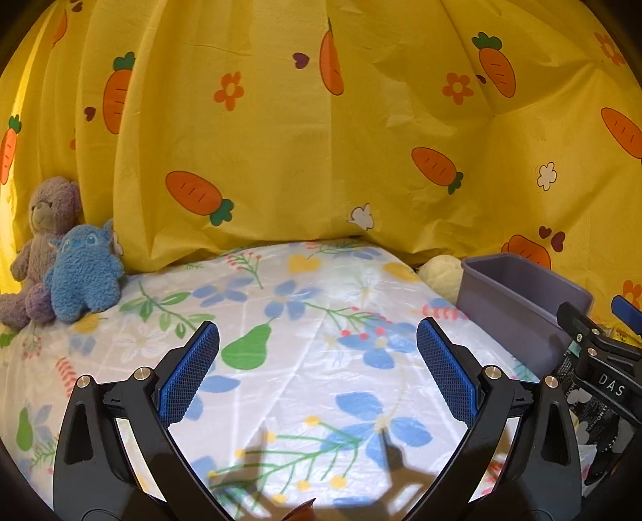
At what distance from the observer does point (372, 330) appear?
31.3cm

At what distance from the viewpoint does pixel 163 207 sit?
1.382 feet

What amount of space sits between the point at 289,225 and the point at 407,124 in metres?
0.359

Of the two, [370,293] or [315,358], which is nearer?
[315,358]

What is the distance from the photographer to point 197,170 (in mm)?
440

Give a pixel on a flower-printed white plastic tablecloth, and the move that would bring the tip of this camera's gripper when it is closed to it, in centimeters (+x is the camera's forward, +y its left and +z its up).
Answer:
(301,305), offset (23.6, 2.4, -4.1)

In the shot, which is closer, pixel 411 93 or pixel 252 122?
pixel 252 122

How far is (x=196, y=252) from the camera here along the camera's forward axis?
0.483 m

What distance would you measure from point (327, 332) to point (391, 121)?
0.467 meters

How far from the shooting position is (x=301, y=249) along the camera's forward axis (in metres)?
0.499

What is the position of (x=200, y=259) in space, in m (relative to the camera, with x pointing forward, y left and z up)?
(0.490, 0.256, -0.008)

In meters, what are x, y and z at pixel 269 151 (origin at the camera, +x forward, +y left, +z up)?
(0.406, 0.086, 0.186)

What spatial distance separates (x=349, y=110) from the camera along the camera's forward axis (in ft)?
1.272

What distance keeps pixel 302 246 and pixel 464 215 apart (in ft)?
1.474

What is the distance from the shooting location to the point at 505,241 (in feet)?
1.593

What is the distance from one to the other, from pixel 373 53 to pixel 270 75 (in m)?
0.267

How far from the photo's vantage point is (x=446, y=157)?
51.0 cm

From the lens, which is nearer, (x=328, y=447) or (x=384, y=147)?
(x=328, y=447)
